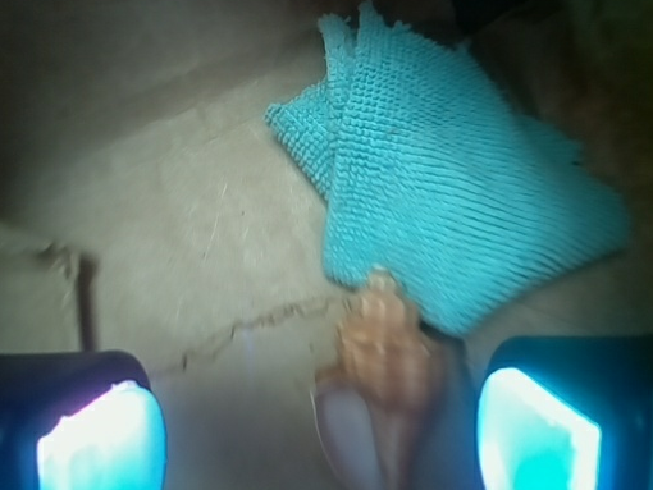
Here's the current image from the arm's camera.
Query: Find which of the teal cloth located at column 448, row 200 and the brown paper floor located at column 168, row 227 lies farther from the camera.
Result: The brown paper floor.
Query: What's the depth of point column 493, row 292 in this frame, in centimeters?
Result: 11 centimeters.
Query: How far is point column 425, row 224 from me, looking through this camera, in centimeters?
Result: 11 centimeters.
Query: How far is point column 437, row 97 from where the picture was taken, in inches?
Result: 4 inches.
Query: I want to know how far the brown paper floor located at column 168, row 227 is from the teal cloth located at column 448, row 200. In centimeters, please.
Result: 8 centimeters.
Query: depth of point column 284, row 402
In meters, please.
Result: 0.12 meters.
